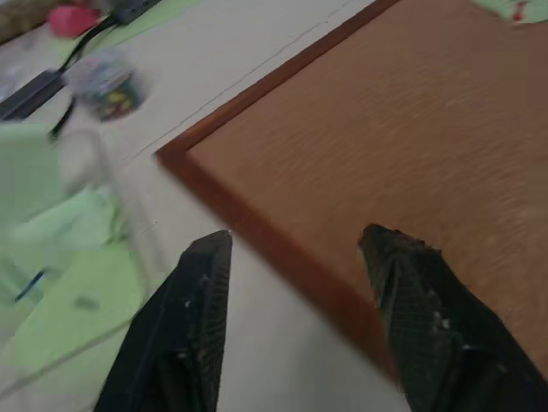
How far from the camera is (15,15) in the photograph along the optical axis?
19.62 inches

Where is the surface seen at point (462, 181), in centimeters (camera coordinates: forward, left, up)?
(20.4, -11.2, 1.4)

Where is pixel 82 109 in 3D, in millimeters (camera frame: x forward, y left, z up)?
(352, 197, 99)

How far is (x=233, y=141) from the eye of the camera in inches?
10.54

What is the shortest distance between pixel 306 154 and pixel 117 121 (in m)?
0.199

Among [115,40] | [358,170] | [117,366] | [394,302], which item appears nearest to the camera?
[117,366]

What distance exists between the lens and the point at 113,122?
327 mm

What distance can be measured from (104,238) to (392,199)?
0.605 feet

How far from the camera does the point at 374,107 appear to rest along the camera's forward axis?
0.252 m

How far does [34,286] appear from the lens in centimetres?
20.3

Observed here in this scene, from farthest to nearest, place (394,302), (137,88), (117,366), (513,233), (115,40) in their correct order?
1. (115,40)
2. (137,88)
3. (513,233)
4. (394,302)
5. (117,366)

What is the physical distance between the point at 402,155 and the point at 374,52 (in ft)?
0.397

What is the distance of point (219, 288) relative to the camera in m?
0.080

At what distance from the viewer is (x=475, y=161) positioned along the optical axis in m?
0.210

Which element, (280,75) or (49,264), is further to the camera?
(280,75)

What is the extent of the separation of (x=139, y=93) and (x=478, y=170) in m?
0.302

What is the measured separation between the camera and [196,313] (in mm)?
65

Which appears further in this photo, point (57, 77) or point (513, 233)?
point (57, 77)

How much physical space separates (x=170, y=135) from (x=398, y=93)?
18.8 centimetres

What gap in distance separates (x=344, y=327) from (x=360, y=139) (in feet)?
0.415

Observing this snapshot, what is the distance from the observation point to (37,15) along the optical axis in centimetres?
51.3

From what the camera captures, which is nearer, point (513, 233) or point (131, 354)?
point (131, 354)

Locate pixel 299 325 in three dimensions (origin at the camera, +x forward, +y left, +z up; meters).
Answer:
(0.180, -0.013, -0.062)
